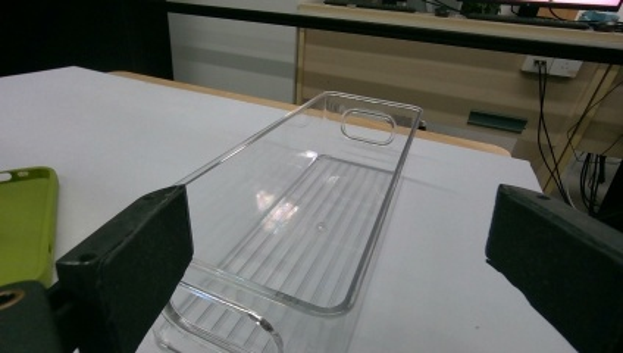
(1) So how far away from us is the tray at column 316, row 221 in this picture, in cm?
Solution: ~25.5cm.
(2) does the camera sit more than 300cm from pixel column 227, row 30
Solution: No.
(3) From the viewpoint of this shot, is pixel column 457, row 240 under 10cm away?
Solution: No.
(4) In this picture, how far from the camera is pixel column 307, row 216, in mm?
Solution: ~259mm.
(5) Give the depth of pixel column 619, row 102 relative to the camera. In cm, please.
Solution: ~113.8cm.
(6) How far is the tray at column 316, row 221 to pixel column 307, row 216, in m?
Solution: ~0.009m.
